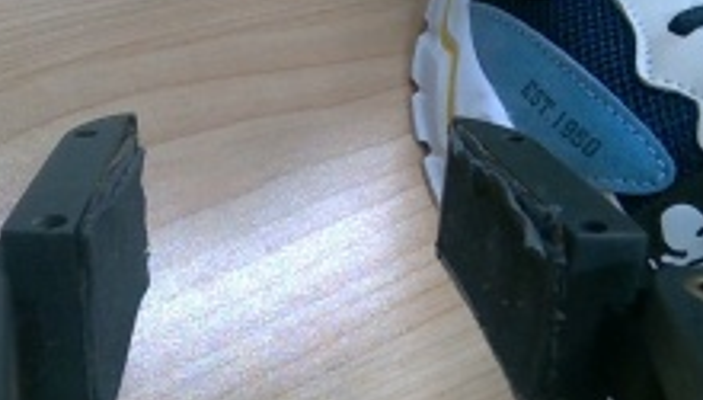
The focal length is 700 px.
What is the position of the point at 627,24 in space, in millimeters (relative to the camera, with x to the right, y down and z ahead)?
(59, -38, 158)

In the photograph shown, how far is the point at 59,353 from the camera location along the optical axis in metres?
0.076

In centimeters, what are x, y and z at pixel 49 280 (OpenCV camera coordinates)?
(-3.3, 0.9, 7.3)

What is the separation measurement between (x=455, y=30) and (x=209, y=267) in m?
0.090

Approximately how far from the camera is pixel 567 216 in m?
0.084

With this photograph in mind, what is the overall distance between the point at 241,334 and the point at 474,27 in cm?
9.6

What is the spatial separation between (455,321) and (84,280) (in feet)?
0.354

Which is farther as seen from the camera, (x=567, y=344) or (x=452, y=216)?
(x=452, y=216)

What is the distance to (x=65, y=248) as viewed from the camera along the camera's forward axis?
0.072 m

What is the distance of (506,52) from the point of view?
6.63 inches

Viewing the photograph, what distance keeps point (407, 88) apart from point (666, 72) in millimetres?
66

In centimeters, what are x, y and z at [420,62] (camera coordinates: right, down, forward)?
(1.8, -3.8, 19.4)

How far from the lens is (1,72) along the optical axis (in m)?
0.147

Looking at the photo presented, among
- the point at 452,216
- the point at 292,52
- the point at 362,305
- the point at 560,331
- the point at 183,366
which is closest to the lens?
the point at 560,331

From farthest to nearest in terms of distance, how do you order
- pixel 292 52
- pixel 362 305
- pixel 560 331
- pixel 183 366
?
pixel 292 52 > pixel 362 305 > pixel 183 366 > pixel 560 331

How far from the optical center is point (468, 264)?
0.351 feet

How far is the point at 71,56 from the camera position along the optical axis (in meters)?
0.157

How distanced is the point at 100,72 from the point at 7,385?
0.115 meters

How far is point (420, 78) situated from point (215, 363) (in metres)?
0.096

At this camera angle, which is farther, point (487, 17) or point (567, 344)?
point (487, 17)

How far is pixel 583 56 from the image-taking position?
0.156 m

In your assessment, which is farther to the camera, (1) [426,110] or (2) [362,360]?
(1) [426,110]

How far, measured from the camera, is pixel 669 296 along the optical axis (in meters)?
0.077
